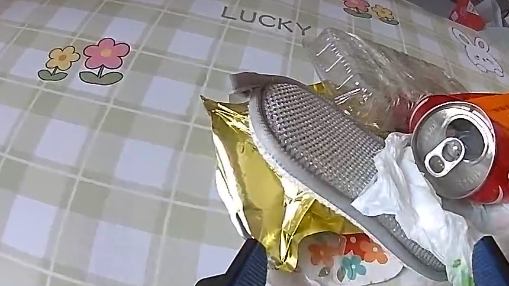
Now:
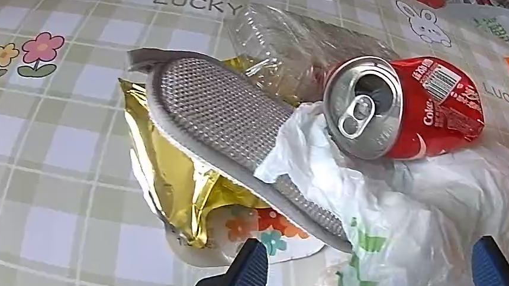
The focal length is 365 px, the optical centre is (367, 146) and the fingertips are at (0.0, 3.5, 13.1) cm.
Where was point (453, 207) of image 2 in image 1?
out of view
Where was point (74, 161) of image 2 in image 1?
[147, 176]
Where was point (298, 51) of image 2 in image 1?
[384, 82]
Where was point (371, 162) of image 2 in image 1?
[455, 201]
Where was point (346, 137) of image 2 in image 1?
[432, 175]
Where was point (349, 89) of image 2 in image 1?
[439, 129]
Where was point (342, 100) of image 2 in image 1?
[431, 138]
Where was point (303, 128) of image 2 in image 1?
[398, 163]
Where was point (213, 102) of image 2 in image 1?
[314, 131]
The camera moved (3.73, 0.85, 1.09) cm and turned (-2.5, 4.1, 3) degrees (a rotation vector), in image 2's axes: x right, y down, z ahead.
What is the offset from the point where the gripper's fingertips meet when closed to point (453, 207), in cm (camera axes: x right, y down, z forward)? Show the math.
Same point in image 1: out of view, so can't triangulate
Depth by eye ≈ 16.5 cm
Right of the camera ≈ 4.0 cm
Down from the camera ≈ 2.9 cm
Offset = (right, down, depth) - fingertips = (4.0, 2.9, 16.5) - (0.0, 3.5, 13.1) = (4.0, -0.6, 3.4) cm
Between the fingers? no
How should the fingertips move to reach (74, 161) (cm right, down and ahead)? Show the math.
Same point in image 1: (147, 176)
Lens distortion: too large to triangulate
Depth by eye ≈ 17.9 cm
Right of the camera ≈ -18.9 cm
Down from the camera ≈ 1.0 cm
Offset = (right, down, depth) - fingertips = (-18.9, 1.0, 17.9) - (0.0, 3.5, 13.1) = (-18.9, -2.5, 4.8) cm
Between the fingers? no
